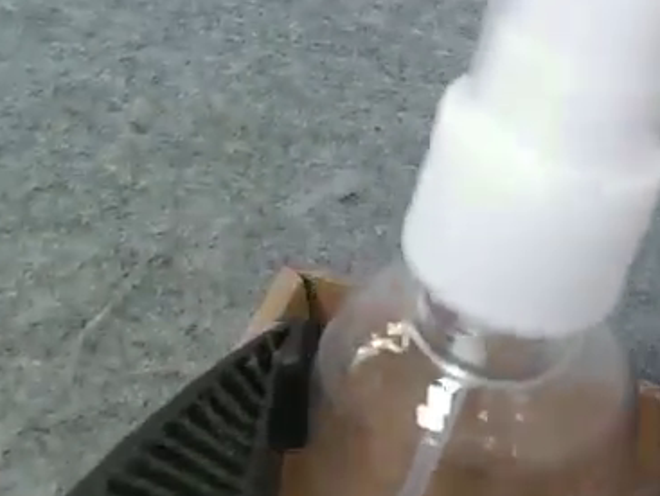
Q: The point at (8, 460) is how far from the camera (cm)? Format: JSON
A: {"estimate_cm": 19.5}
Q: How far into the scene is the point at (403, 464), counting from the camera (cm)? Format: JSON
A: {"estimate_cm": 11.5}
Q: Can you tell how far the point at (495, 419) is from the camera (cm)? Format: JSON
A: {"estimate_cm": 11.0}
Q: Distance from camera: which is greater, the point at (436, 475) or the point at (558, 105)? Format: JSON
A: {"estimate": "point at (436, 475)"}
Q: What's the range from the camera to the point at (347, 428) (cm)? Format: JSON
A: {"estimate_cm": 12.0}
Q: What distance is the point at (112, 329) from the camera at (cm)? Format: JSON
A: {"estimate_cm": 21.4}
Q: Any idea how far the point at (436, 475) is from the point at (558, 105) (cm)? Format: JSON
A: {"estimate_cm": 5.5}
